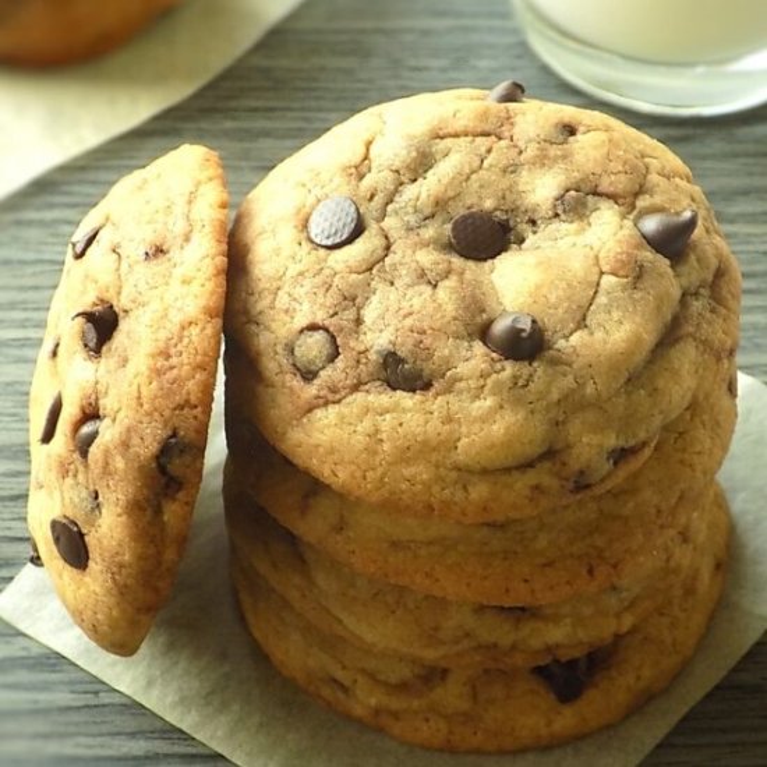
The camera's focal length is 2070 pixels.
Question: Any idea how far the bottom cookie of stack seen at x=485, y=689 is from the chocolate chip cookie seen at x=476, y=304 (centimetres)?
Answer: 7.6 cm.

Question: Any idea how far the chocolate chip seen at x=668, y=230 is from the stack of cookies seen at x=481, y=417 (centimetres)?
Answer: 4.7 cm.

Question: Any idea how far the surface at x=427, y=168 is from the surface at x=386, y=122 (centimetres)?
Answer: 1.5 cm.

Question: Any idea how far the surface at x=452, y=561 is from the surface at x=632, y=176 (centimetres)?
Answer: 7.4 cm.

Question: How far does the camera sit from the stack of cookies (centimetres)?
Answer: 33.7 cm.

Question: Can you tell if the bottom cookie of stack seen at x=485, y=689 is more than 17 cm away from the camera? (Y/N)
Answer: Y.

